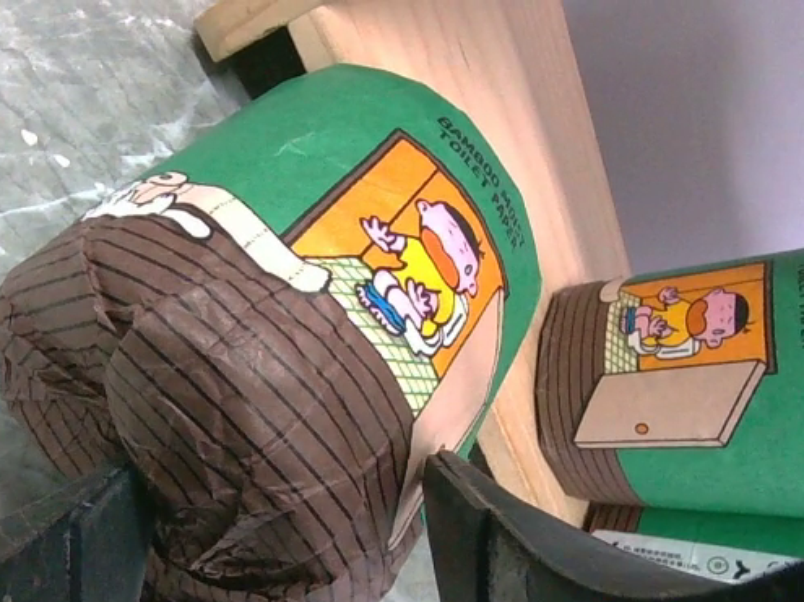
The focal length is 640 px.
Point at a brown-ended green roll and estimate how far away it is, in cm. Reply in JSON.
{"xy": [291, 315], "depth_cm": 11.3}
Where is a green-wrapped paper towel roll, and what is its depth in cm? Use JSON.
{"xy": [681, 380], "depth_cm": 24.3}
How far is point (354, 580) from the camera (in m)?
0.130
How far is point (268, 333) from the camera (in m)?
0.110
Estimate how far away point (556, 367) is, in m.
0.277
